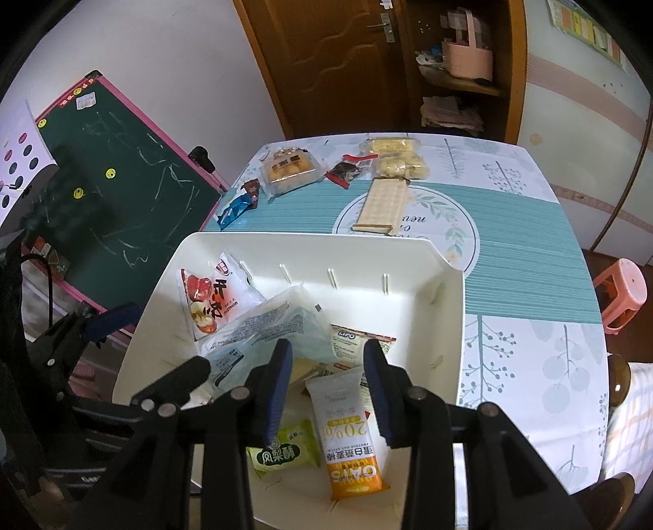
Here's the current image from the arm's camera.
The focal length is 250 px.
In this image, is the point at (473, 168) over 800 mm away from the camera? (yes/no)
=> no
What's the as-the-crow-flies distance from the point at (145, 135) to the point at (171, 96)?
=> 401 mm
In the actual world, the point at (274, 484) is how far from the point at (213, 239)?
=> 282 mm
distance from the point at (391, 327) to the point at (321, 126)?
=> 1626 mm
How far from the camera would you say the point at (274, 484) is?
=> 177 mm
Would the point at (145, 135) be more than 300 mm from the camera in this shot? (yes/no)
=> yes
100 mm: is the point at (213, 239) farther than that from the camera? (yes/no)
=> yes
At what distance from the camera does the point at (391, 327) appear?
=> 254 mm
